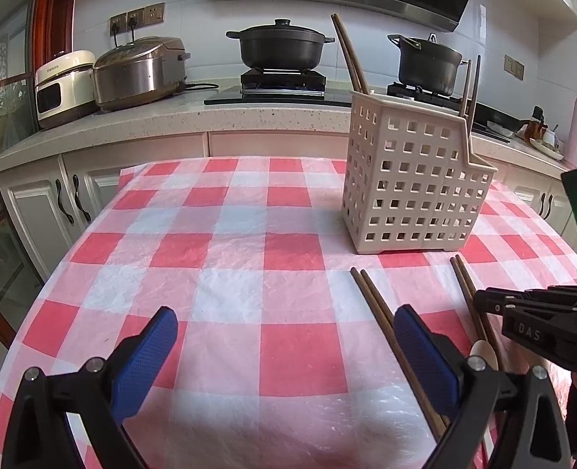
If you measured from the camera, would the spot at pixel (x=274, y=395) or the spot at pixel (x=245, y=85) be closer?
spot at pixel (x=274, y=395)
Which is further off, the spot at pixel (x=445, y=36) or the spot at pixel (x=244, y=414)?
spot at pixel (x=445, y=36)
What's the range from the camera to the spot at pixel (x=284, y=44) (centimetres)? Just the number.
52.2
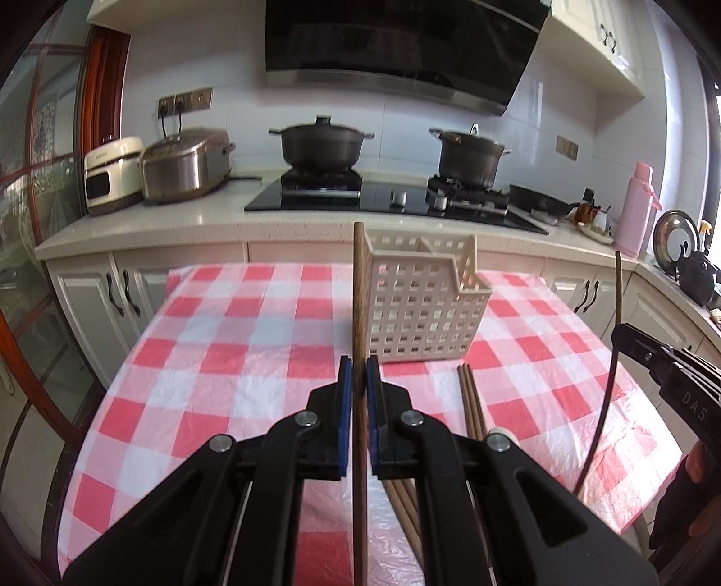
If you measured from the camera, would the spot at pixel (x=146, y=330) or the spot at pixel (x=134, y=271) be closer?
spot at pixel (x=146, y=330)
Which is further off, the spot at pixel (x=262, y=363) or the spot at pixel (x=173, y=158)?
spot at pixel (x=173, y=158)
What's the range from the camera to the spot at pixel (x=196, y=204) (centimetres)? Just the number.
61.9
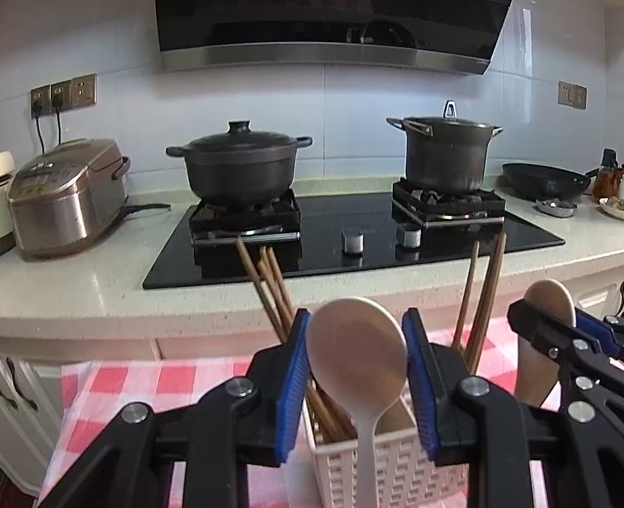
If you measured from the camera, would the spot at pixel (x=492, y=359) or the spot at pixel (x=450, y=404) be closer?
spot at pixel (x=450, y=404)
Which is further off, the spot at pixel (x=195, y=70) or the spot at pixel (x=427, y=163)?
spot at pixel (x=195, y=70)
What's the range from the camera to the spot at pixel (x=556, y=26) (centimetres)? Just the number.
89.2
